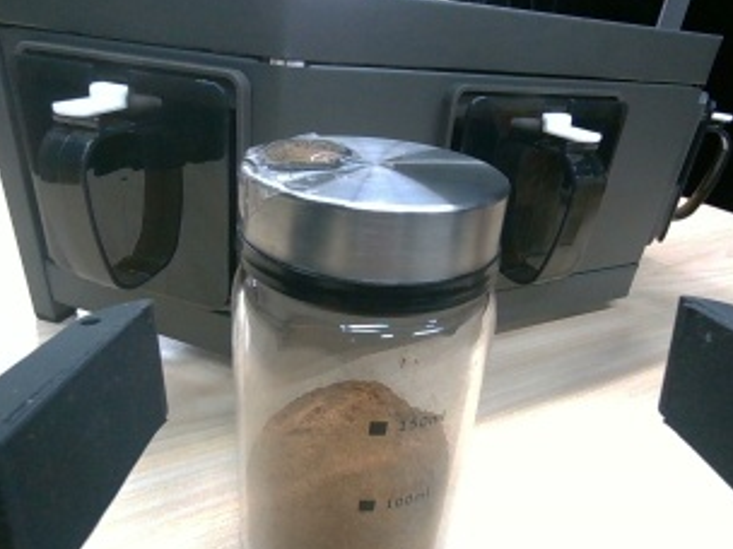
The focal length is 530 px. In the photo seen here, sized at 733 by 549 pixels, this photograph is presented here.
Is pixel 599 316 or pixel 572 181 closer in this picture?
pixel 572 181

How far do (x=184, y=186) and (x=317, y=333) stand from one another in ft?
0.36

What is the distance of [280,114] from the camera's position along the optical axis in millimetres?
165

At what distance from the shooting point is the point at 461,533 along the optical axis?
159 mm

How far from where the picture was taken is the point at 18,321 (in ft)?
0.81

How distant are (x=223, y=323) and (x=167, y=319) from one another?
0.03m

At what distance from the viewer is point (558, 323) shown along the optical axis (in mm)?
291

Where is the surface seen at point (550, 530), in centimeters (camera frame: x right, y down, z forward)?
(5.8, 8.1, 16.3)

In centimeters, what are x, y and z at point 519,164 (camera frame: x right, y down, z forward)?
(5.9, -4.3, 20.3)

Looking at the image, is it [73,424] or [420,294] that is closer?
[73,424]

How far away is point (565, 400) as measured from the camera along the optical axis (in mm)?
227

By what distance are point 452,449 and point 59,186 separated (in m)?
0.14

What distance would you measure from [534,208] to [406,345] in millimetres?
126

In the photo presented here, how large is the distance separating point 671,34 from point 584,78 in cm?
5.0

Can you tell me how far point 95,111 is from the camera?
16.5 centimetres

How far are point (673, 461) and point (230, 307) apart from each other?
7.09 inches

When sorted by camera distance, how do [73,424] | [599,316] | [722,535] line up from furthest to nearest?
[599,316]
[722,535]
[73,424]

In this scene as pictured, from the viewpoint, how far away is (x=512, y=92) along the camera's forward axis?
197 mm

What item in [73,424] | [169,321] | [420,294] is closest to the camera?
[73,424]

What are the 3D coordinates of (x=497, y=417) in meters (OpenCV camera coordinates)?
(0.054, 0.058, 0.213)

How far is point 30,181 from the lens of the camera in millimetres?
225

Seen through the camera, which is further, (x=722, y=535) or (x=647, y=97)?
(x=647, y=97)

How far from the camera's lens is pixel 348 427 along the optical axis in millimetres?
105
